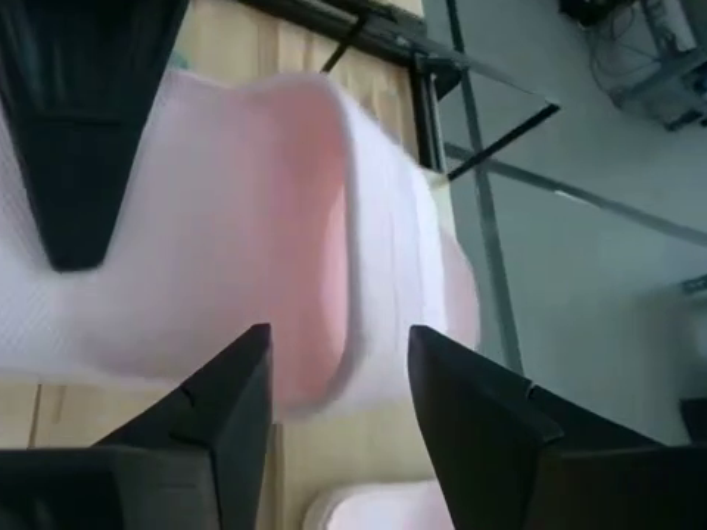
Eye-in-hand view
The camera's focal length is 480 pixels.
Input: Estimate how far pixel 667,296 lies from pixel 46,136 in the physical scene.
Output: Estimated: 115.4 inches.
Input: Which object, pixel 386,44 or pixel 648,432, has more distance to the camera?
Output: Pixel 648,432 is further away.
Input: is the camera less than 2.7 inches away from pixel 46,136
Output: no
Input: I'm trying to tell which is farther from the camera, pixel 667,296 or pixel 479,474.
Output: That's pixel 667,296.
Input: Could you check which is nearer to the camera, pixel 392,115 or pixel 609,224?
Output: Pixel 392,115 is nearer the lens.
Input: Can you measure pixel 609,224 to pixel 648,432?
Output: The distance is about 38.2 inches.
